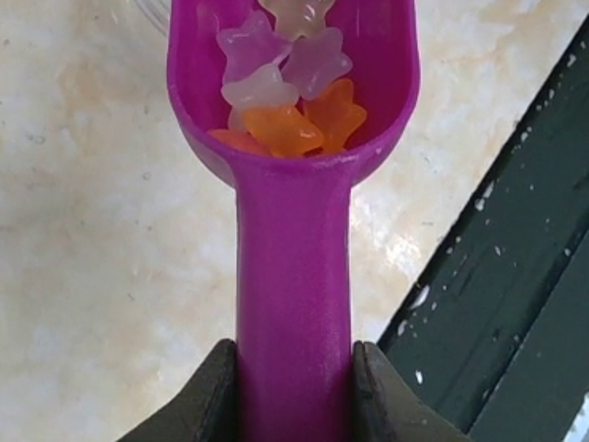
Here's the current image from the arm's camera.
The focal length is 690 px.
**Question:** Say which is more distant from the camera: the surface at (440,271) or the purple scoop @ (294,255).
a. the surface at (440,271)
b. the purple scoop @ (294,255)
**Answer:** a

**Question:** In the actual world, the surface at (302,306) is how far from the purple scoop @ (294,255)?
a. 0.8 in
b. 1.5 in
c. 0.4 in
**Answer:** c

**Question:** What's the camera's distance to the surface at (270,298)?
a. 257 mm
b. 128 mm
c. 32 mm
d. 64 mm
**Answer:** b

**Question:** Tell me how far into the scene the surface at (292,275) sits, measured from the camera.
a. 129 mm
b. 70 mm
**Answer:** a

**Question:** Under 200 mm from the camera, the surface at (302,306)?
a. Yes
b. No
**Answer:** a

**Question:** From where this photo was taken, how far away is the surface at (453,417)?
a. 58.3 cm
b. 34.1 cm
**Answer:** b

